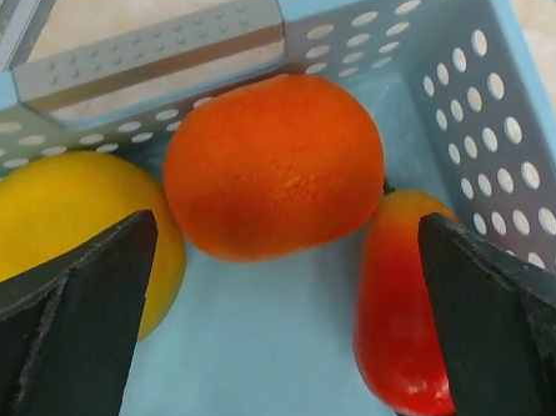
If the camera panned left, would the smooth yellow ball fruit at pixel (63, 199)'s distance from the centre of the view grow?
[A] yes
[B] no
[B]
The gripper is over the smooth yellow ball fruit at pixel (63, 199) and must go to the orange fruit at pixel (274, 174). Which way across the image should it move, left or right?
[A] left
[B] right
[B]
